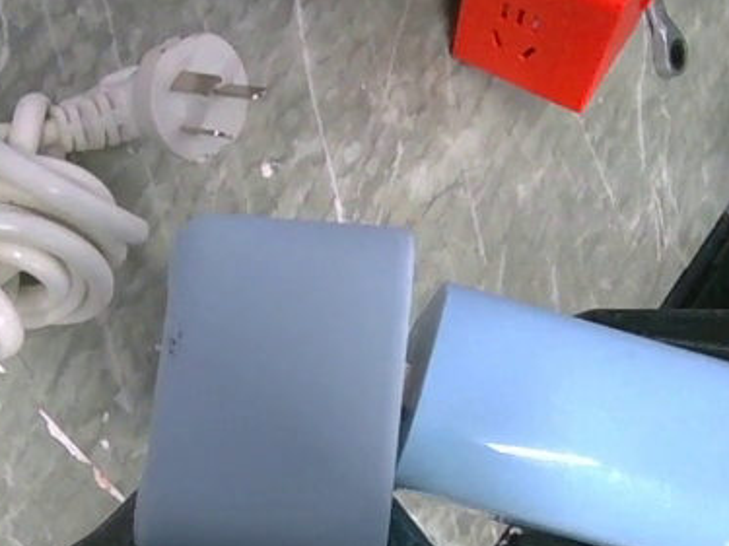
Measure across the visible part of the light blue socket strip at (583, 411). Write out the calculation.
Real size ≈ 2.6 cm
Opposite edges: (551, 530), (607, 328)
Size in the image = √((607 - 551)² + (530 - 328)²) = 210 px
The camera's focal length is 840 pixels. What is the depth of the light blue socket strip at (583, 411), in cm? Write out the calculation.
Distance from the camera = focal length × real size / size in the image = 840 × 2.6 / 210 = 10.4 cm
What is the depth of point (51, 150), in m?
0.239
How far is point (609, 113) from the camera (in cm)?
42.6
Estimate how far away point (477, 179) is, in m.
0.370
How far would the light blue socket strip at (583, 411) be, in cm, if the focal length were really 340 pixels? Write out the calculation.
Distance from the camera = focal length × real size / size in the image = 340 × 2.6 / 210 = 4.2 cm
